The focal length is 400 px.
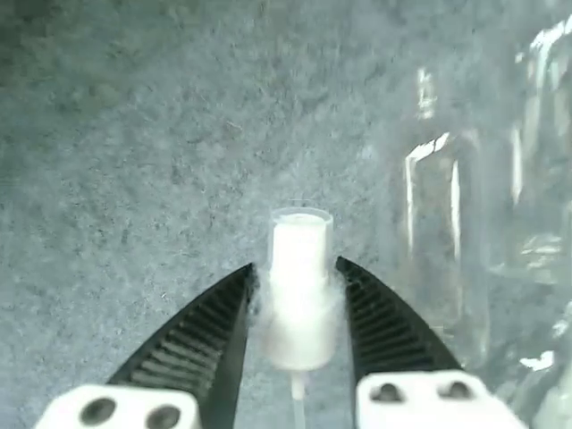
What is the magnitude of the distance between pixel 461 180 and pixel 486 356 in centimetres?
8.3

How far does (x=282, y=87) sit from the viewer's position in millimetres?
182

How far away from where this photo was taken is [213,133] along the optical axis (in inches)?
7.57

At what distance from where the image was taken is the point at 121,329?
0.725 ft

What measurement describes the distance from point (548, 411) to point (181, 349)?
0.604 ft

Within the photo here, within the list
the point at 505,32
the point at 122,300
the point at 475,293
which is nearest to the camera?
the point at 505,32

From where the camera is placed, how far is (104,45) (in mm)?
194

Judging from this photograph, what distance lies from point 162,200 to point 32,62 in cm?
9.5

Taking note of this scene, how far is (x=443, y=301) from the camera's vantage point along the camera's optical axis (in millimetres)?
187

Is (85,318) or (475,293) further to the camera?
(85,318)

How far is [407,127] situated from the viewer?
176 mm

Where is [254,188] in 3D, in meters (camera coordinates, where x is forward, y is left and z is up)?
(0.194, 0.015, 0.012)

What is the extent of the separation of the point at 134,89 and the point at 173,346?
144 millimetres

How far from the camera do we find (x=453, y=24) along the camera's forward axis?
16.5 centimetres

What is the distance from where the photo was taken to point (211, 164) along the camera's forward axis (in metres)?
0.195

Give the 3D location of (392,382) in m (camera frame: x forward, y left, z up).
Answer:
(0.080, -0.021, -0.033)

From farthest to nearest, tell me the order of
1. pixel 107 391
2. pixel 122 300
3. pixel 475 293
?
pixel 122 300 → pixel 475 293 → pixel 107 391

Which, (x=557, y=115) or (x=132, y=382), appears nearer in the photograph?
(x=132, y=382)

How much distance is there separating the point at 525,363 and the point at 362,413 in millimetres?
151

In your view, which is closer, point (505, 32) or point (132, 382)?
point (132, 382)

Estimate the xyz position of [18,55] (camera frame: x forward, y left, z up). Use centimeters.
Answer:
(20.3, 13.5, 7.9)

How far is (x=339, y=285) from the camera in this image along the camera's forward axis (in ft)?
0.391

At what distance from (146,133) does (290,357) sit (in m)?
0.134
